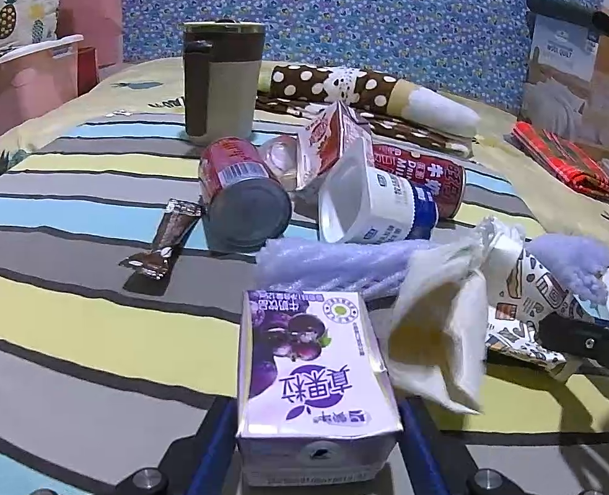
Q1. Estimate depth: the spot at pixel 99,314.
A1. 17.8 cm

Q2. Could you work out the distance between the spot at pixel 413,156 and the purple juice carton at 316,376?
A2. 22.5 cm

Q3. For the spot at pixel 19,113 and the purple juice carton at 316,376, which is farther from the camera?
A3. the spot at pixel 19,113

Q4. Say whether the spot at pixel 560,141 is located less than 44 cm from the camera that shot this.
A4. no

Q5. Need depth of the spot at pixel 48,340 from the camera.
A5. 15.8 cm

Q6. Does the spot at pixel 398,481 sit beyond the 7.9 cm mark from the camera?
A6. yes

